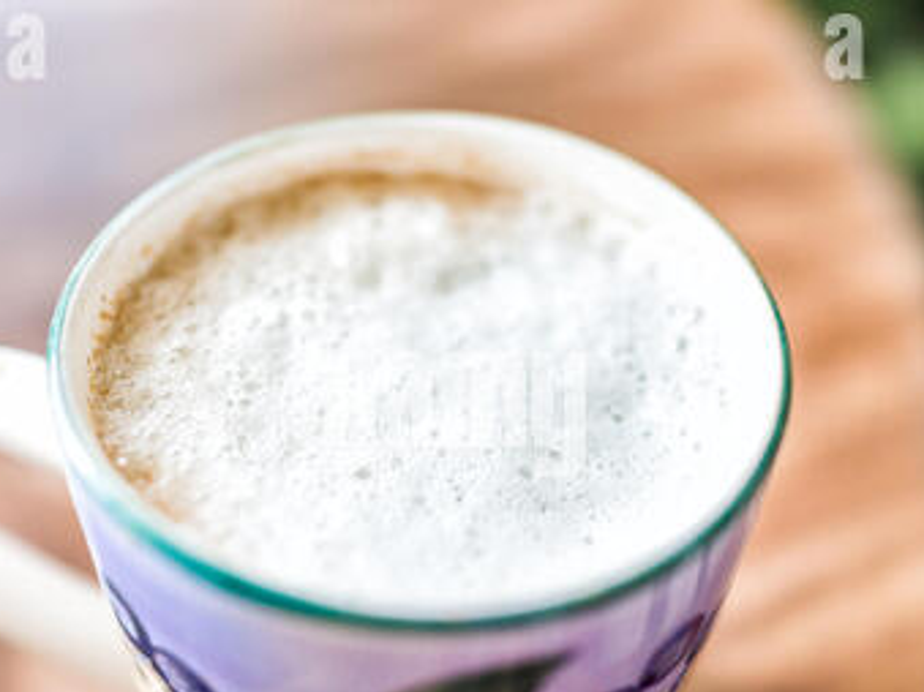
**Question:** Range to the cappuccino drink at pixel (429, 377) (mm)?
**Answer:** 240

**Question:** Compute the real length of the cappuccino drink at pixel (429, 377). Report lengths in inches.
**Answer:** 3.1

